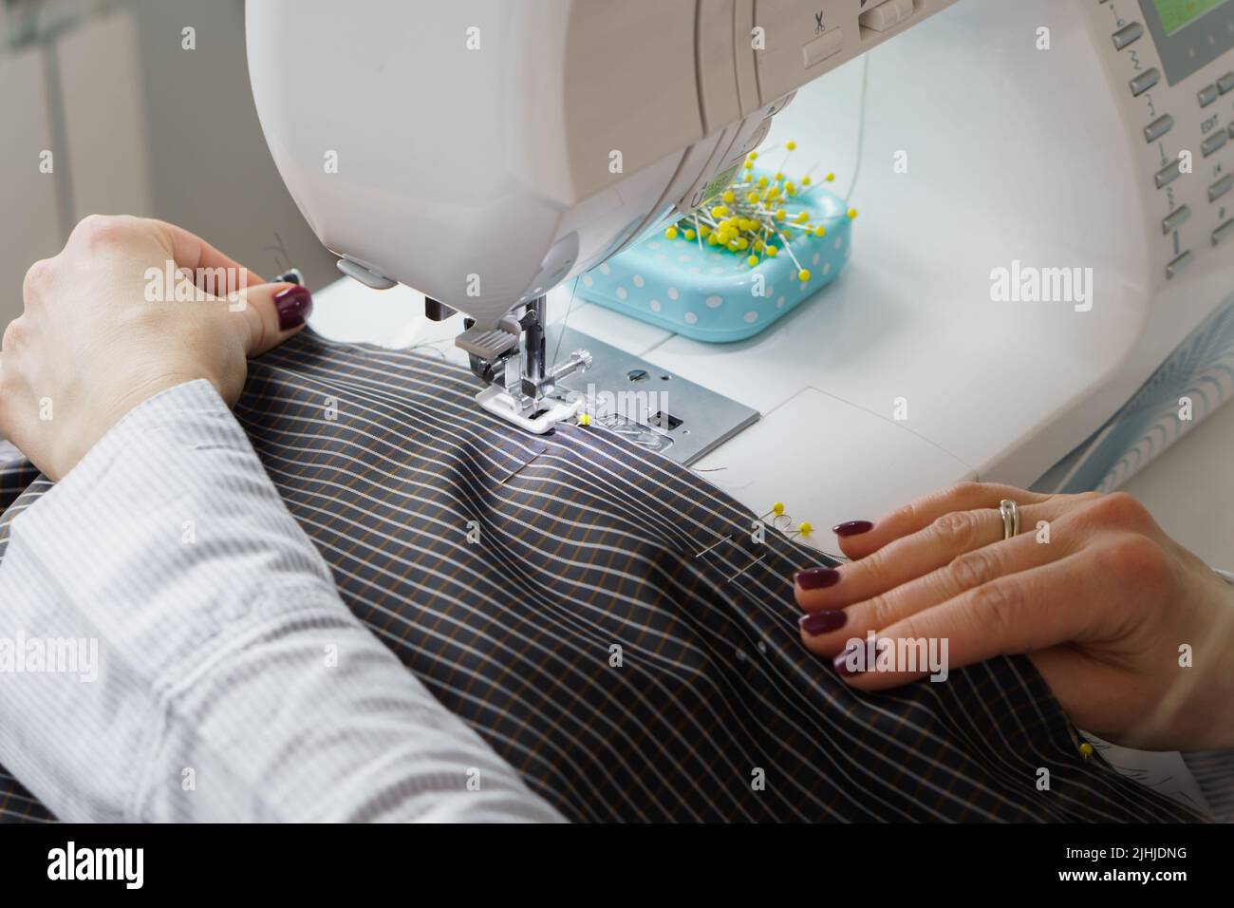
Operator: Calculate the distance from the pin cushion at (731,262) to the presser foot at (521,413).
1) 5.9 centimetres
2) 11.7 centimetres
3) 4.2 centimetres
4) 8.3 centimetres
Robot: 2
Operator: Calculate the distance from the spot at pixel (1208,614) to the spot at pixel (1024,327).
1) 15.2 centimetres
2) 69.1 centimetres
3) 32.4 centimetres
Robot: 1
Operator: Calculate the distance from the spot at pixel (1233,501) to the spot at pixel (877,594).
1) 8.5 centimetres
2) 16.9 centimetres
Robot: 2
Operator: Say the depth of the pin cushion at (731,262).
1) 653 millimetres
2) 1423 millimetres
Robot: 1
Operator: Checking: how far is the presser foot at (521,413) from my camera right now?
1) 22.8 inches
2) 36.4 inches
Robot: 1
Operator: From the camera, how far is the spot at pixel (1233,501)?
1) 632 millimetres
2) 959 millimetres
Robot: 1
